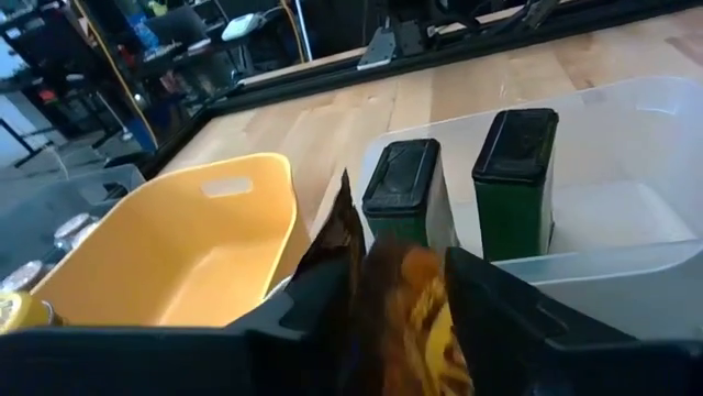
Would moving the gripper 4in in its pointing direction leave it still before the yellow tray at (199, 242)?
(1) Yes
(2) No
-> 1
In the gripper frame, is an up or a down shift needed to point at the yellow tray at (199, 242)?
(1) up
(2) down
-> 2
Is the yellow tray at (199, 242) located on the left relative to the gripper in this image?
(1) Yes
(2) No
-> 1
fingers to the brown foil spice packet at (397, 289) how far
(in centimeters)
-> 1.2cm
